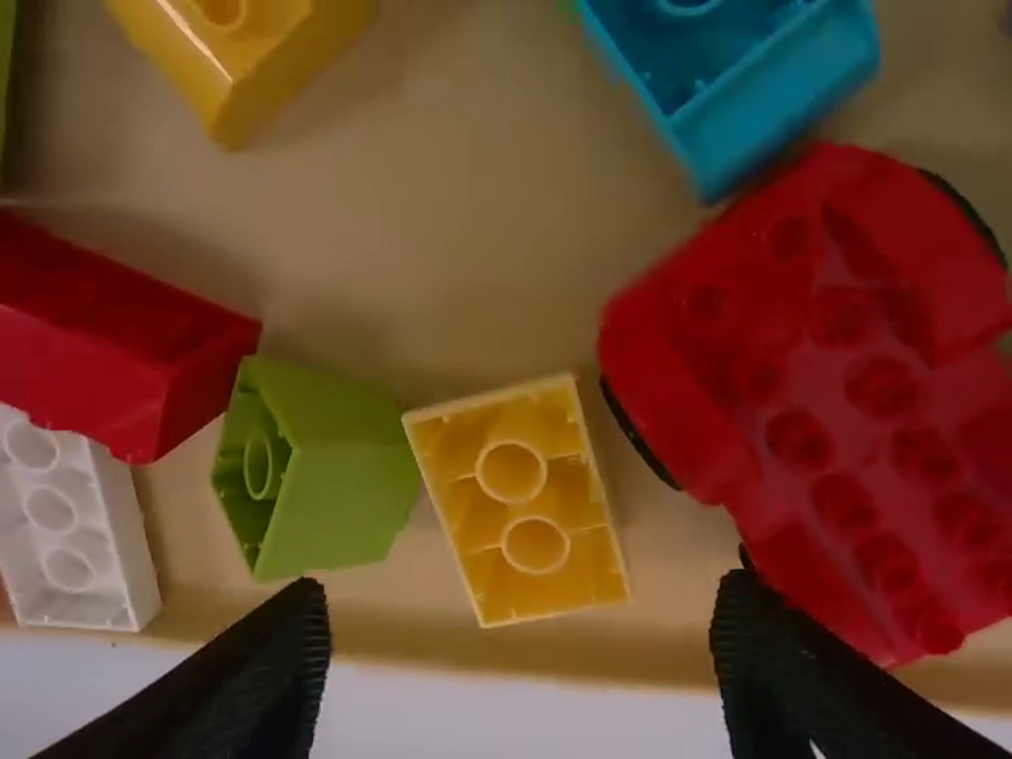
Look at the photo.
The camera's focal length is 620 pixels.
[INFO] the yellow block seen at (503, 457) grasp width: 32mm
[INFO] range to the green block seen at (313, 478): 112mm
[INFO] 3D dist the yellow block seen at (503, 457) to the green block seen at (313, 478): 35mm
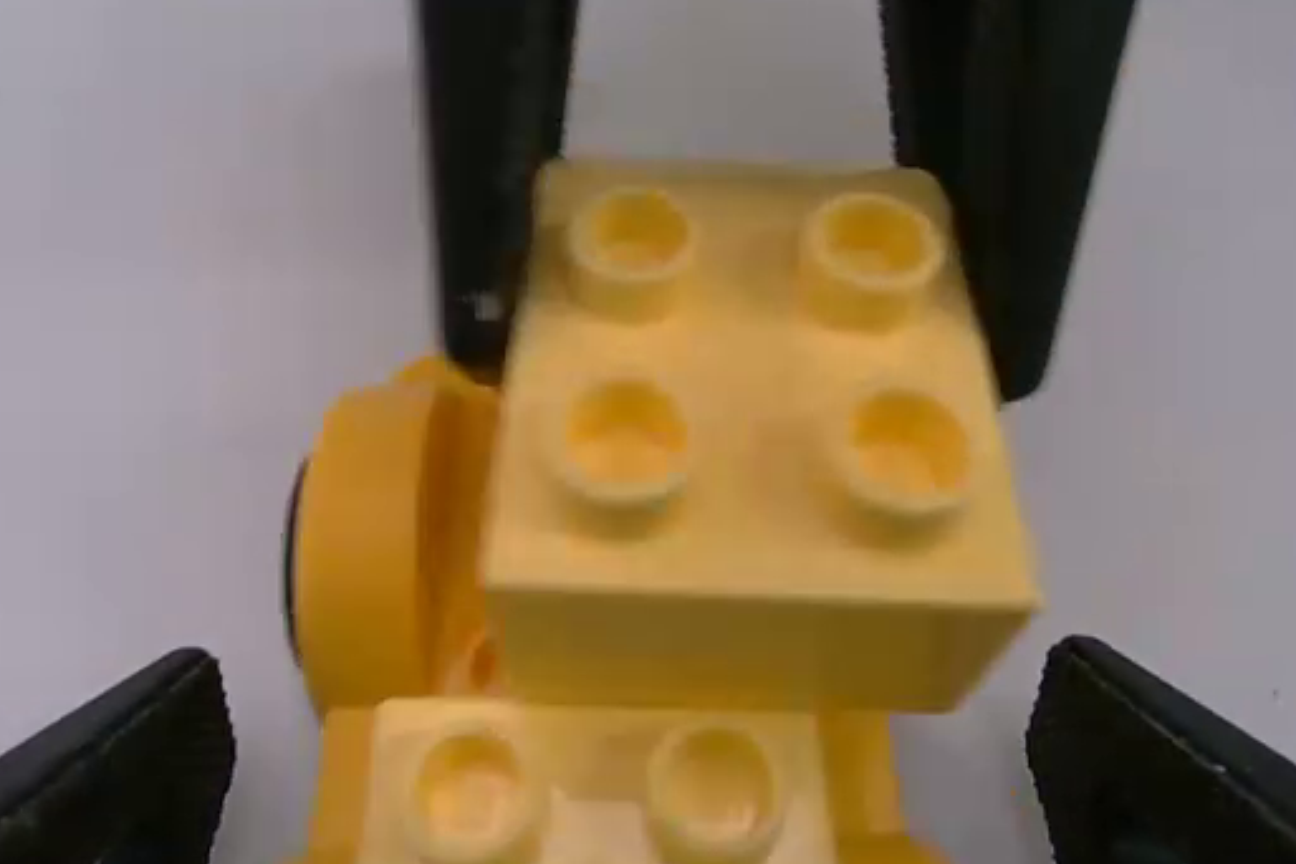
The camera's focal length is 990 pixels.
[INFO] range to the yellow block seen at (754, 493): 61mm
